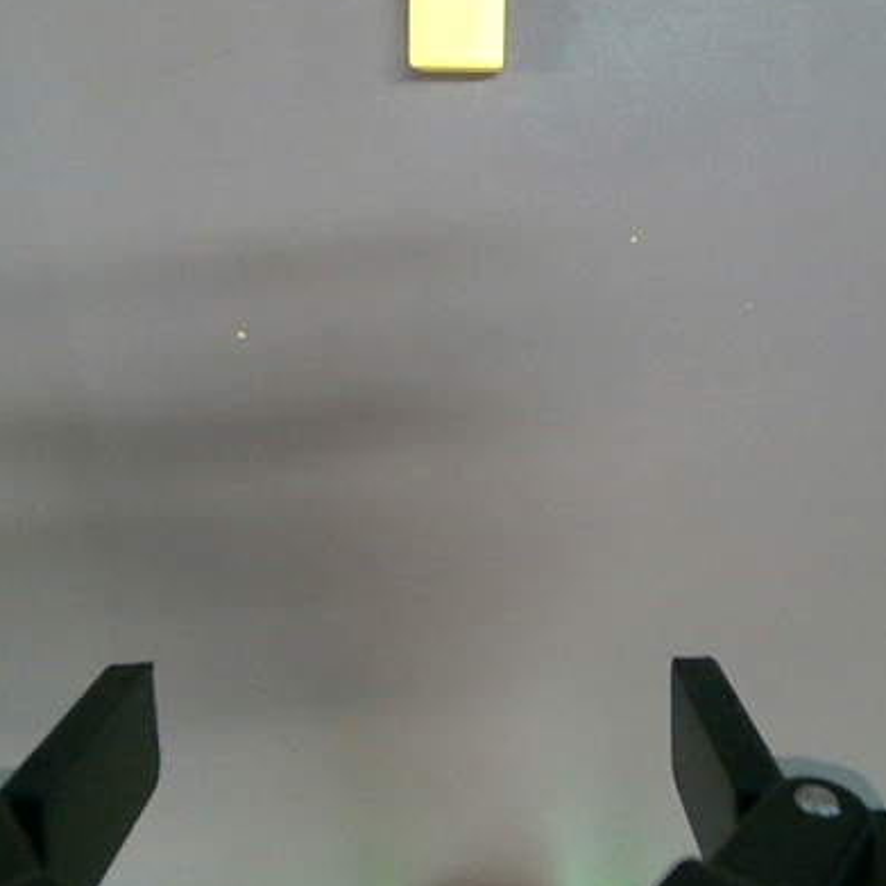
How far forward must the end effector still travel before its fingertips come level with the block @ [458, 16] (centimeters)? 31.2
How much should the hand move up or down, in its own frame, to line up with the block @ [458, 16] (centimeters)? up by 20.0
